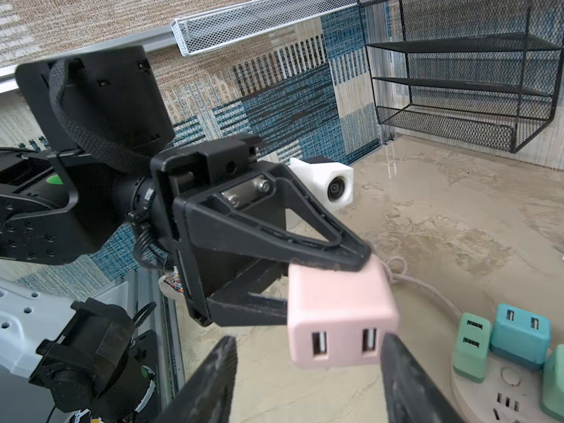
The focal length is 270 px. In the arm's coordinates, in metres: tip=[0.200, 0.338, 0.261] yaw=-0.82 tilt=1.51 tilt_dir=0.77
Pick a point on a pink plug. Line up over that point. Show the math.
Pink plug: pixel (339, 320)
Spot straight below the gripper: (306, 354)
Gap right in the picture: about 0.013 m
Gap up in the picture: about 0.004 m
Picture right, in the arm's axes = (cos(yaw), sin(yaw)) = (cos(-0.82), sin(-0.82)) = (0.682, -0.731)
Picture up, in the arm's axes = (-sin(yaw), cos(yaw)) = (0.731, 0.682)
Move = gap right * picture right + gap up * picture up = 0.013 * (0.682, -0.731) + 0.004 * (0.731, 0.682) = (0.012, -0.007) m
Target = tip + move = (0.200, 0.338) + (0.012, -0.007) = (0.212, 0.331) m
Distance to move = sqrt(0.012^2 + (-0.007)^2) = 0.014 m
Lined up before the move (within 0.02 m)? 0.014 < 0.02, so yes
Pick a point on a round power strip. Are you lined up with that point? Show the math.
Round power strip: pixel (503, 414)
Spot straight below the gripper: (306, 354)
Gap right in the picture: about 0.121 m
Gap up in the picture: about 0.057 m (measured in the arm's xy plane; from this camera angle, the point appears below the landing spot)
Picture right, in the arm's axes = (cos(yaw), sin(yaw)) = (cos(-0.82), sin(-0.82)) = (0.682, -0.731)
Picture up, in the arm's axes = (-sin(yaw), cos(yaw)) = (0.731, 0.682)
Move = gap right * picture right + gap up * picture up = 0.121 * (0.682, -0.731) + 0.057 * (0.731, 0.682) = (0.124, -0.050) m
Target = tip + move = (0.200, 0.338) + (0.124, -0.050) = (0.324, 0.288) m
Distance to move = sqrt(0.124^2 + (-0.050)^2) = 0.134 m
Lined up (within 0.02 m)? 0.134 >= 0.02, so no
